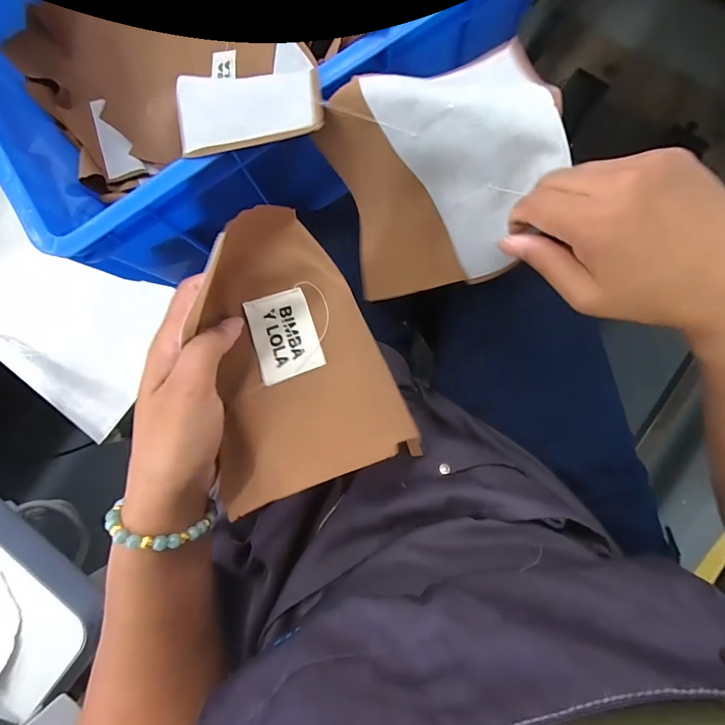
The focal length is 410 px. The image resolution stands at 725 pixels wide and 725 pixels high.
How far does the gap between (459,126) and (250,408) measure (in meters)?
0.228

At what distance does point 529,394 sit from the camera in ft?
1.320

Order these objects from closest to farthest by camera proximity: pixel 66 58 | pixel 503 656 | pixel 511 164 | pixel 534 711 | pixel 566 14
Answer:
pixel 534 711
pixel 503 656
pixel 511 164
pixel 66 58
pixel 566 14

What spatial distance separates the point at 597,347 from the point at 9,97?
0.637 metres

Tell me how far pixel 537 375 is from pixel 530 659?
0.916 ft

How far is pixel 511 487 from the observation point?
1.007 ft

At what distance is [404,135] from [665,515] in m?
0.436

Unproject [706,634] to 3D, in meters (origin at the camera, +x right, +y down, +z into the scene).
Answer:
(0.143, 0.113, 0.172)

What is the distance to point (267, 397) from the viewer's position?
26.1cm

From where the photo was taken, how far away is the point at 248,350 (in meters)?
0.265

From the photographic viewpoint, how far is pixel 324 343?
26.6 centimetres

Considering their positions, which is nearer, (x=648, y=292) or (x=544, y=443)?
(x=648, y=292)

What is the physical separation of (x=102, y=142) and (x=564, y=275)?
573 mm

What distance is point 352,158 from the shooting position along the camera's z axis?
1.197 feet

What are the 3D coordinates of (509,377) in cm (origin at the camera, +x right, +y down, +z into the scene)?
(14.6, 1.5, 41.1)

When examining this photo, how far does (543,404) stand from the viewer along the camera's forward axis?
0.396m

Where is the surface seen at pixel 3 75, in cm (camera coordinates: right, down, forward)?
(-37.3, -29.8, 42.9)

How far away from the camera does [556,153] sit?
0.246 m

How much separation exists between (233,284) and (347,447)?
4.85 inches

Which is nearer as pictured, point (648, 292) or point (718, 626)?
point (718, 626)

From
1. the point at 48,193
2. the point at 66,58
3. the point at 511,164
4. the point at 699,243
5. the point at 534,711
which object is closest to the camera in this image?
the point at 534,711

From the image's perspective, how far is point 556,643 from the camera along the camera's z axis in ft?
0.551

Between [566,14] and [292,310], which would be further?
[566,14]
